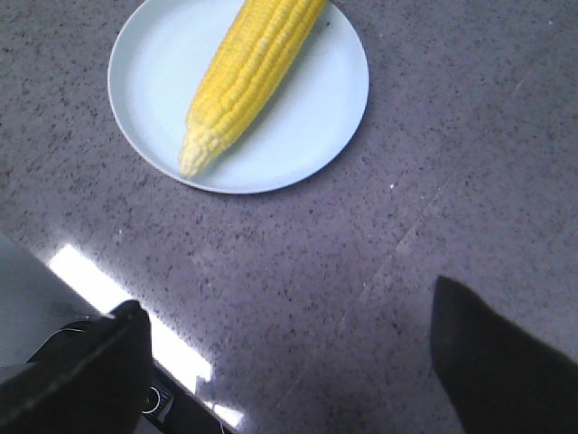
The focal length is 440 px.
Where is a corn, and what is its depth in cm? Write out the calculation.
Location: (259, 47)
Edge pixels: (211, 63), (269, 96)
Size in pixels = √((269 - 211)² + (96 - 63)²) = 67 px
True size ≈ 4.3 cm
Depth = focal length × true size / size in pixels = 440 × 4.3 / 67 = 28.2 cm
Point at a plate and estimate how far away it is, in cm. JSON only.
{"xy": [167, 42], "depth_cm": 34.2}
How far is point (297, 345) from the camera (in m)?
0.286
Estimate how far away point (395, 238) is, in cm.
31.2
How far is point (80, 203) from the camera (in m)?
0.305
